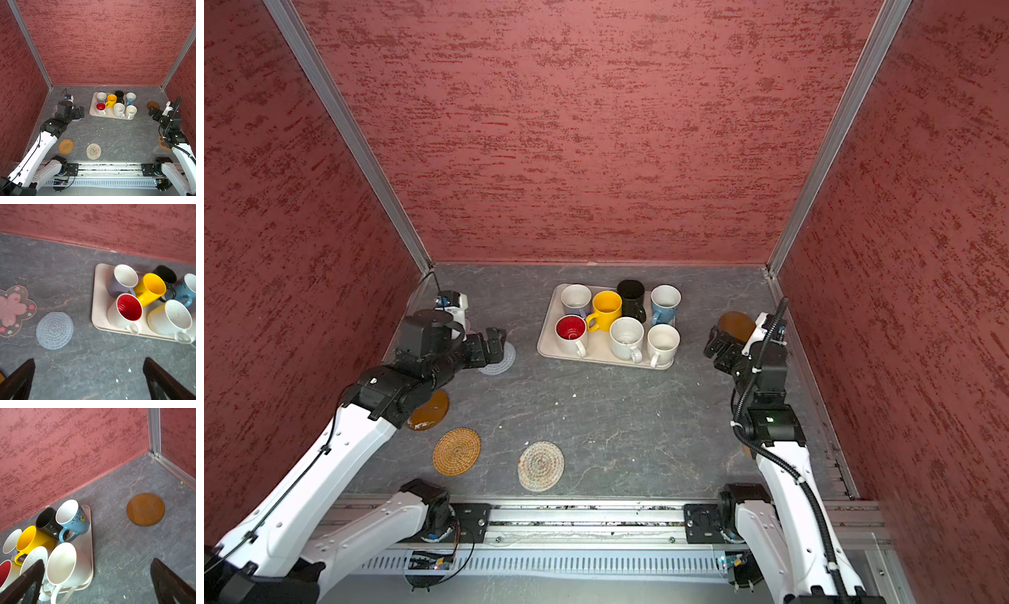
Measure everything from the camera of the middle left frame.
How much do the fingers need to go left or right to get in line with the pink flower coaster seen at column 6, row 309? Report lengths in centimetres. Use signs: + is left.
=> +24.4
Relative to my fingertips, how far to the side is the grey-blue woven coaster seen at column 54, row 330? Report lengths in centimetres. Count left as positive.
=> +9.9
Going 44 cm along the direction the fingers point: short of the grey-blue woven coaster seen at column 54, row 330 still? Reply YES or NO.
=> NO.
